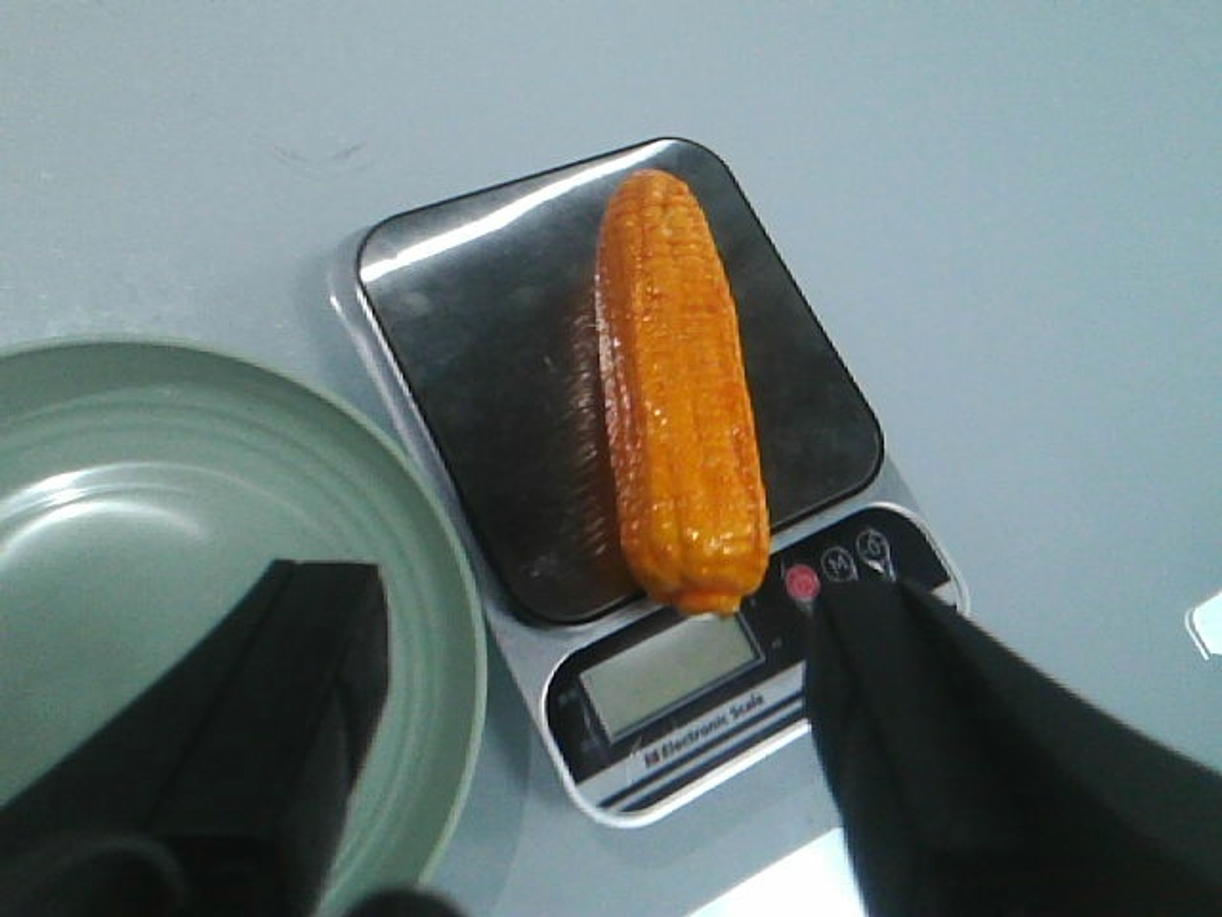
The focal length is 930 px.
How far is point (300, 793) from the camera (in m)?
0.078
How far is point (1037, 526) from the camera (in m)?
0.352
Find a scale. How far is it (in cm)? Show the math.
Pixel: (655, 702)
Endpoints: (511, 181), (790, 740)
Span in pixels = √((790 - 511)² + (740 - 181)²) = 625 px
Physical span ≈ 19.6 cm
Depth = focal length · physical span / span in pixels = 930 · 19.6 / 625 = 29.2 cm
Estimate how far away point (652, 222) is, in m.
0.274
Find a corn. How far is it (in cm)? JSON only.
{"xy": [680, 425], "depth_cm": 25.0}
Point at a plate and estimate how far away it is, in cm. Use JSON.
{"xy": [167, 467], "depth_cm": 28.0}
